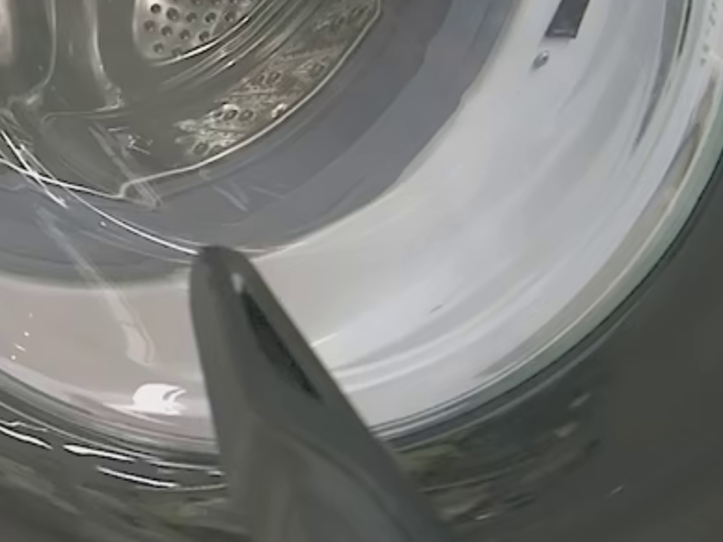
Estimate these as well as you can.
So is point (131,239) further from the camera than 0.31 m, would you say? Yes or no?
yes
